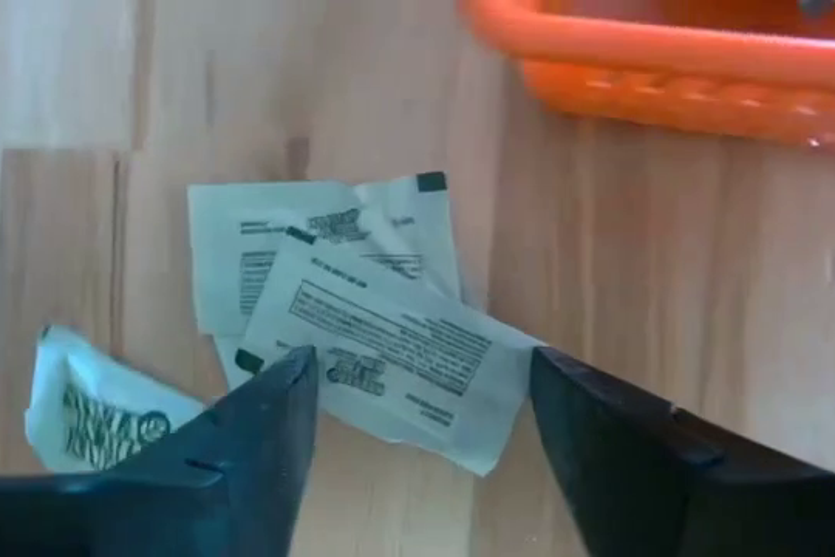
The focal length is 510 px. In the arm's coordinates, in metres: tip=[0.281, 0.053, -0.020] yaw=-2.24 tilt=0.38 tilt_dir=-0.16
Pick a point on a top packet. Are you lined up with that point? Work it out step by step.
Top packet: pixel (399, 364)
Spot straight below the gripper: (431, 366)
Gap right in the image ≈ -0.006 m
Gap up in the image ≈ 0.001 m
Image right, in the arm's axes = (cos(yaw), sin(yaw)) = (cos(-2.24), sin(-2.24)) = (-0.620, -0.784)
Image up, in the arm's axes = (-sin(yaw), cos(yaw)) = (0.784, -0.620)
Move = gap right · image right + gap up · image up = -0.006 · (-0.620, -0.784) + 0.001 · (0.784, -0.620) = (0.005, 0.004) m
Goal = tip + move = (0.281, 0.053) + (0.005, 0.004) = (0.286, 0.057) m
Distance to move = √(0.005² + 0.004²) = 0.006 m
Lined up (within 0.02 m)? 0.006 < 0.02, so yes
